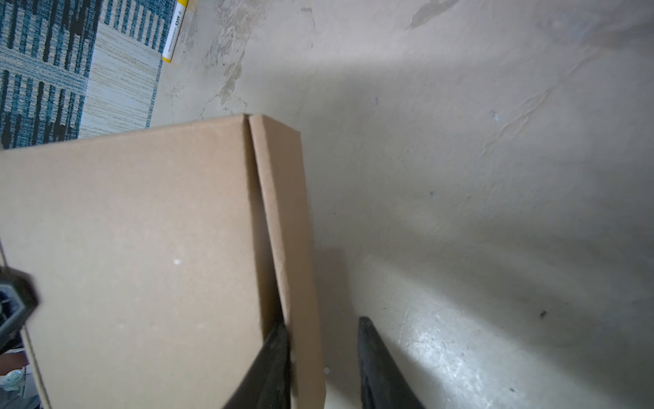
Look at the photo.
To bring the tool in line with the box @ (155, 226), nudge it left.
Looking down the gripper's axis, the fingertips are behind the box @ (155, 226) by 0.015 m.
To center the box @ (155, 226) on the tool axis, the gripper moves 0.067 m to the left and 0.039 m up.
